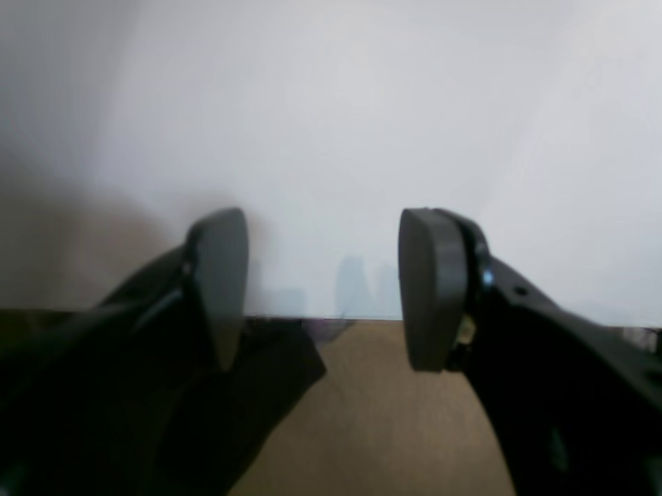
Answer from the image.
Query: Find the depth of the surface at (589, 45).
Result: 172 millimetres
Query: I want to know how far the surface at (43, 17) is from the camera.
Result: 265 millimetres
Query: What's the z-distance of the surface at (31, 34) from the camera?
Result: 270 millimetres
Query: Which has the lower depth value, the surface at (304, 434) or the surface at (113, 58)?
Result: The surface at (113, 58)
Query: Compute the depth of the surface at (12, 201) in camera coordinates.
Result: 305 millimetres
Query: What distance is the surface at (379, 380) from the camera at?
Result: 1030 millimetres
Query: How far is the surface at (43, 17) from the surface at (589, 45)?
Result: 337 millimetres
